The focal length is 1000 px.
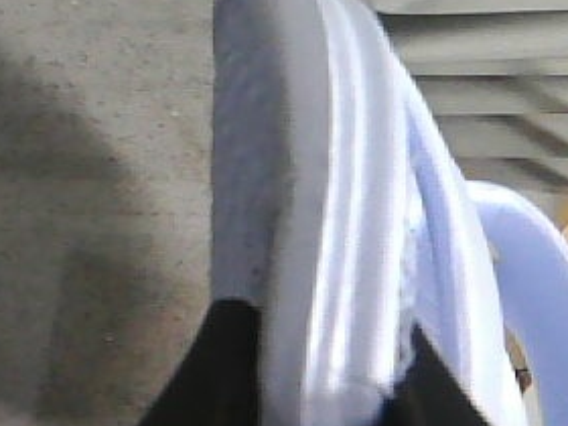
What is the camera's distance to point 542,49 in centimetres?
98.6

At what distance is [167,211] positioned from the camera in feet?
1.472

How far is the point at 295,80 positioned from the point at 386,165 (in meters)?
0.017

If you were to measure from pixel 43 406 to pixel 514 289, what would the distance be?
0.192 m

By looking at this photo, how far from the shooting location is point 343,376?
9.5 cm

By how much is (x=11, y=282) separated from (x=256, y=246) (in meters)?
0.224

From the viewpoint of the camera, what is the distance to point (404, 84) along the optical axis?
0.418 feet

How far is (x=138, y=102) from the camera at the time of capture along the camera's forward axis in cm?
41.4

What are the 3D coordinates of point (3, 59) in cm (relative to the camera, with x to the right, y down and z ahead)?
(-8.8, -4.8, 31.5)

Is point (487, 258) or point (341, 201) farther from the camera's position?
point (487, 258)

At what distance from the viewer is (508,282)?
0.712 ft

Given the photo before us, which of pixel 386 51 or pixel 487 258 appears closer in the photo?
pixel 386 51

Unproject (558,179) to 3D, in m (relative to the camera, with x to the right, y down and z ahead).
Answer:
(0.355, -0.043, 1.285)

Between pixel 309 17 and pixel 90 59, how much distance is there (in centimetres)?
26.1

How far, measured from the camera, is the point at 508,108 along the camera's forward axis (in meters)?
1.136

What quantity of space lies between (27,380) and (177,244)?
0.132m

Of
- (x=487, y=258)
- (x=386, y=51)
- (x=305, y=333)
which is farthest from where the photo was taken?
(x=487, y=258)

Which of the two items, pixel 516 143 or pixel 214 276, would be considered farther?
pixel 516 143

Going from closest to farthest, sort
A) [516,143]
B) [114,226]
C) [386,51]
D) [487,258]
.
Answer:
1. [386,51]
2. [487,258]
3. [114,226]
4. [516,143]

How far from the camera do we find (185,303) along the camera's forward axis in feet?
1.551

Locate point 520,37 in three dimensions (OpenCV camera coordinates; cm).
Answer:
(23.7, -17.5, 98.3)

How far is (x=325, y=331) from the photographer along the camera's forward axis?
0.097 m

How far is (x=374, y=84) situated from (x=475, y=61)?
0.963 meters
